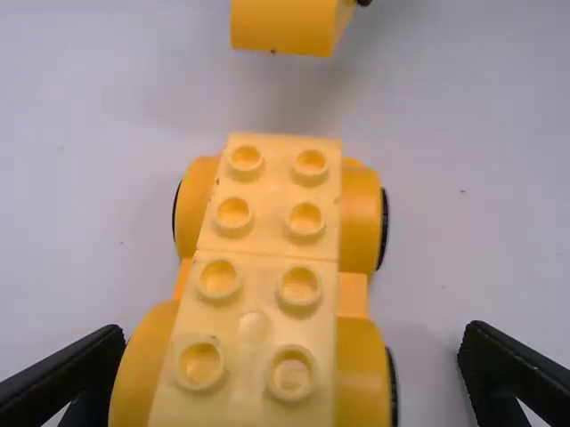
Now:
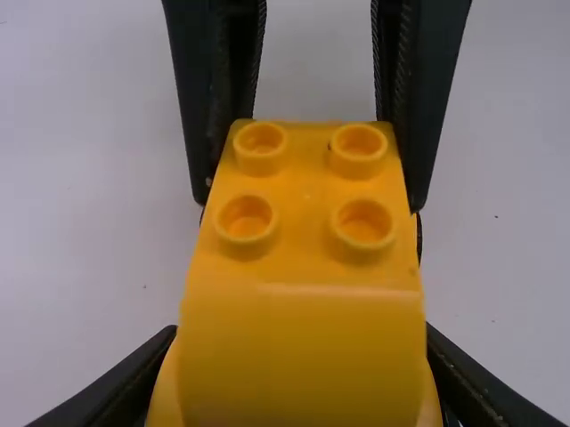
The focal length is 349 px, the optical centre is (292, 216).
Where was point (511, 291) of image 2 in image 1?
[468, 260]
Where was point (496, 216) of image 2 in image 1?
[464, 191]
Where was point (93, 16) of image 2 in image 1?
out of view
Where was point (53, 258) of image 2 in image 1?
[47, 213]
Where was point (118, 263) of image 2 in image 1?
[105, 220]
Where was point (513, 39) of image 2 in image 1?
[510, 18]
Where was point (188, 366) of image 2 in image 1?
on the gripper
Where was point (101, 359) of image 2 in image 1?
[84, 303]
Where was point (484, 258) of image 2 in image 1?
[447, 229]
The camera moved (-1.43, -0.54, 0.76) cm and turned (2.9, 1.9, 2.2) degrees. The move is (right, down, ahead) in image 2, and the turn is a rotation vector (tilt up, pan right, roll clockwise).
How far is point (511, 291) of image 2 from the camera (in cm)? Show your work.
Match in image 1: (468, 260)
Lens distortion: small
With the camera's turn undone = (468, 260) rotated by (-2.9, -1.9, -2.2) degrees = (457, 271)
Shift in x = 457 − 511 = -54 px
Pixels from centre = 457 − 292 = 165 px
Depth = (focal length × move right − pixels from centre × move ahead) / shift = (349 × (-1.43) − 165 × 0.76) / (-54) = (-499.07 − 125.4) / (-54) = -624.47 / (-54) = 11.6 cm
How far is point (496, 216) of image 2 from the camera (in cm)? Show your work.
Match in image 1: (464, 191)
Lens distortion: small
With the camera's turn undone = (464, 191) rotated by (-2.9, -1.9, -2.2) degrees = (449, 203)
Shift in x = 449 − 496 = -47 px
Pixels from centre = 449 − 292 = 157 px
Depth = (focal length × move right − pixels from centre × move ahead) / shift = (349 × (-1.43) − 157 × 0.76) / (-47) = (-499.07 − 119.32) / (-47) = -618.39 / (-47) = 13.2 cm
